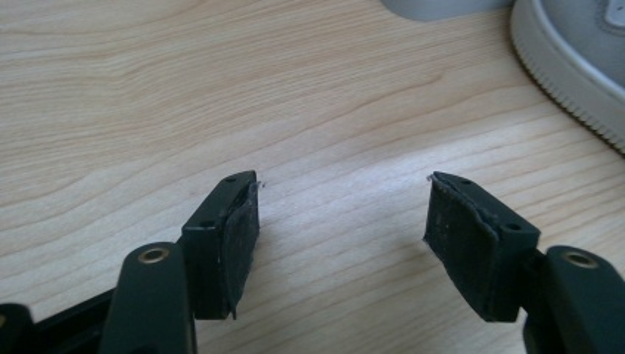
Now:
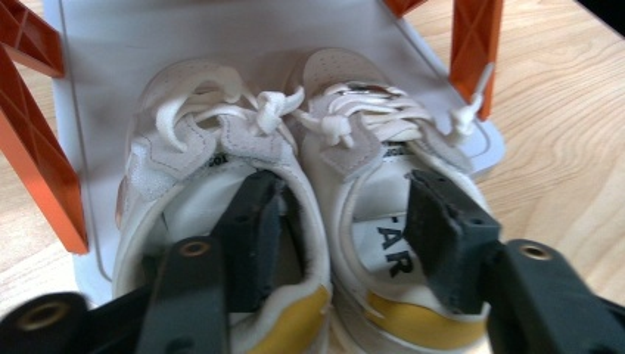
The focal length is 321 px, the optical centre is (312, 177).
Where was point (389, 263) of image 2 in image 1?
out of view
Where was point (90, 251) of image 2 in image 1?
out of view
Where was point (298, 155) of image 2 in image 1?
out of view
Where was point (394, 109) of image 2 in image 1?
out of view
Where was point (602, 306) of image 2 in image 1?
on the gripper
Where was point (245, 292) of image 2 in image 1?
on the gripper
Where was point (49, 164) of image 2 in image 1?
out of view
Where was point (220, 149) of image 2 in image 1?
out of view
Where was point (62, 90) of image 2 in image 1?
out of view
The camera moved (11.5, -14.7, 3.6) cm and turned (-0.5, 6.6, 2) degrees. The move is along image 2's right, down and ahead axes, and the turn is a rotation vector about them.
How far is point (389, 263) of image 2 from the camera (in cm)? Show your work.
Match in image 1: out of view, so can't triangulate
Estimated depth ≈ 11.1 cm
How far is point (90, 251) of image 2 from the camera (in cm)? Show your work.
Match in image 1: out of view, so can't triangulate
Estimated depth ≈ 14.1 cm
